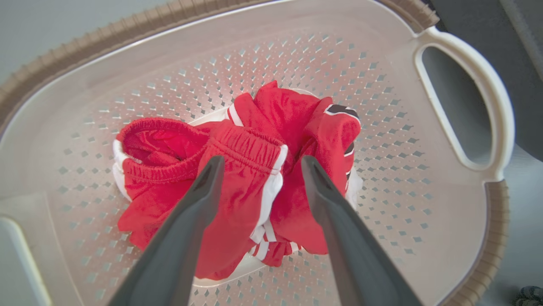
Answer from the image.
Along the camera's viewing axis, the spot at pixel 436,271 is 0.139 meters out.
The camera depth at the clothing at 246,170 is 0.122 meters.
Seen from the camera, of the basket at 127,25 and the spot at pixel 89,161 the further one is the spot at pixel 89,161.
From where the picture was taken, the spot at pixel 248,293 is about 0.203 meters away.
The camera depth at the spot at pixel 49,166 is 0.127 meters.
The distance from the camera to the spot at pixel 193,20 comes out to 0.125 meters.
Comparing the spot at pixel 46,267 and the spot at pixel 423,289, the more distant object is the spot at pixel 423,289.
